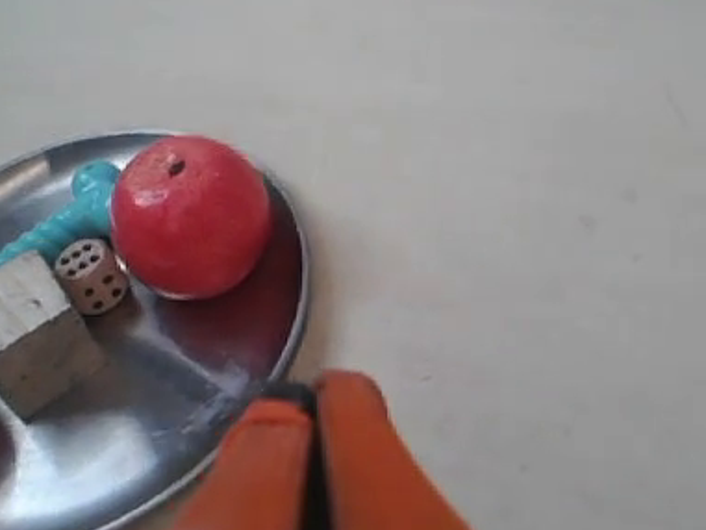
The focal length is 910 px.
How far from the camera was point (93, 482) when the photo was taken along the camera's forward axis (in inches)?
16.64

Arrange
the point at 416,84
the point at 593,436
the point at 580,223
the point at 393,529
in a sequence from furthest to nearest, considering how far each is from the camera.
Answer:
the point at 416,84
the point at 580,223
the point at 593,436
the point at 393,529

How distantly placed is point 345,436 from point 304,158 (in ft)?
1.47

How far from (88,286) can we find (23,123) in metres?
0.21

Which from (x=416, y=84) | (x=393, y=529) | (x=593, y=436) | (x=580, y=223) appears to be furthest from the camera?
(x=416, y=84)

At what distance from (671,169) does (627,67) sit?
0.09 m

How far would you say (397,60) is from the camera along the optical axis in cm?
58.0

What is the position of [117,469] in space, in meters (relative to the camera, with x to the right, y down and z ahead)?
(-0.108, 0.094, 0.424)

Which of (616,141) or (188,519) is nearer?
(188,519)

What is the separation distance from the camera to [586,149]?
0.50 metres

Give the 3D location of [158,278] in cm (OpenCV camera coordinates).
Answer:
(-9.6, 0.7, 44.9)

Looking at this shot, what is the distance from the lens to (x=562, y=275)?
0.45 meters

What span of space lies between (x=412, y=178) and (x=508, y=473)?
18.3cm

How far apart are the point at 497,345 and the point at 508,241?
63 millimetres

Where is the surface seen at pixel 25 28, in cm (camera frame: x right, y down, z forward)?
(-25.8, -18.5, 70.2)

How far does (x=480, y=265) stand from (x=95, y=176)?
0.23 m

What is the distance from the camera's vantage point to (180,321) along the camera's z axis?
0.48 metres

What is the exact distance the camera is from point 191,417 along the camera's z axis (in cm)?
43.5

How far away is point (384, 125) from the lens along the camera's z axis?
1.784 ft

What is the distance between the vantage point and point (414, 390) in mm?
426

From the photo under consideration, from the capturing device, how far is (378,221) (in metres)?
0.49

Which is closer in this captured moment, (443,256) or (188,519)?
(188,519)
